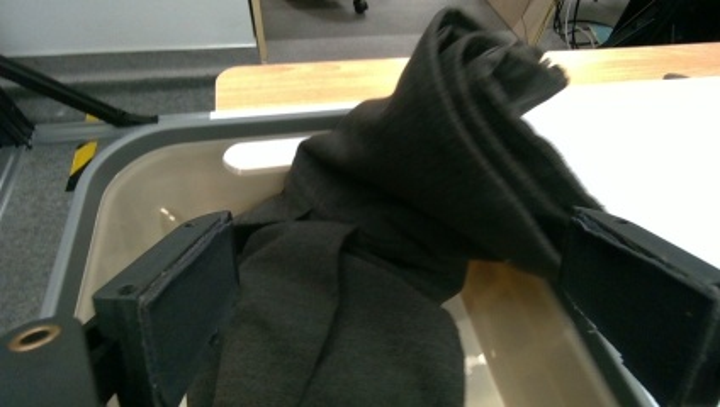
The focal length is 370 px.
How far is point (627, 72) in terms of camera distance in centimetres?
45.6

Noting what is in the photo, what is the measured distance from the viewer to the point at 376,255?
0.602ft

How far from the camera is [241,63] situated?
1.299 meters

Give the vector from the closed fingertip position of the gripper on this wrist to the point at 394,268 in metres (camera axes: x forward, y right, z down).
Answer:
(0.068, 0.007, 0.024)

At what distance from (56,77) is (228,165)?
137.6 cm

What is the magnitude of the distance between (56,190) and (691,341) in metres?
1.258

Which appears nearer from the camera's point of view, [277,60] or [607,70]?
[607,70]

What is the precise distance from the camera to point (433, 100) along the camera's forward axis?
0.121 metres

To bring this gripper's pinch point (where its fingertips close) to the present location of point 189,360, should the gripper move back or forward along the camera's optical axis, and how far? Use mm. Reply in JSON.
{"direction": "back", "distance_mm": 44}

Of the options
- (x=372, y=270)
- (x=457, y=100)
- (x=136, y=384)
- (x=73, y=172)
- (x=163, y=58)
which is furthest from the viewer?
(x=163, y=58)

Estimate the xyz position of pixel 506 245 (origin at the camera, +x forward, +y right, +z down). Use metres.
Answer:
(0.137, 0.055, 0.015)

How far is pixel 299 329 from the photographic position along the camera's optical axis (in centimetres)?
15.2

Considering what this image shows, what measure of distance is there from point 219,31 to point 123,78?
13.92 inches

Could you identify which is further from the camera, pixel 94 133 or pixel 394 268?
pixel 94 133

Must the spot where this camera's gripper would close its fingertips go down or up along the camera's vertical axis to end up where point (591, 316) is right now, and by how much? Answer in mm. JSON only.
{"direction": "down", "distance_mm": 18}

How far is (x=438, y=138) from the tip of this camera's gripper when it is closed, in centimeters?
3.6

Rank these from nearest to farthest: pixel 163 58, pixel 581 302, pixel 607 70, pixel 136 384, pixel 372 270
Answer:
1. pixel 136 384
2. pixel 581 302
3. pixel 372 270
4. pixel 607 70
5. pixel 163 58

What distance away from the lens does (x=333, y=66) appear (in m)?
0.405

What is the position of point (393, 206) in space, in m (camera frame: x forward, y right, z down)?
(0.176, 0.016, 0.001)

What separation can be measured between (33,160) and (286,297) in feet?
4.104

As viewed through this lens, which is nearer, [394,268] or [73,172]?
[394,268]

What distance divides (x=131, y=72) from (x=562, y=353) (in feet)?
4.774

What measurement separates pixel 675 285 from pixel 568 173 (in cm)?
6.7

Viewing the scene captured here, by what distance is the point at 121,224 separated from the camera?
0.170 m

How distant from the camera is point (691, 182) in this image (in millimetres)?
324

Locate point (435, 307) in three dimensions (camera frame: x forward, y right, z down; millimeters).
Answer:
(166, 34, 47)

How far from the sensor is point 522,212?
4.93 inches
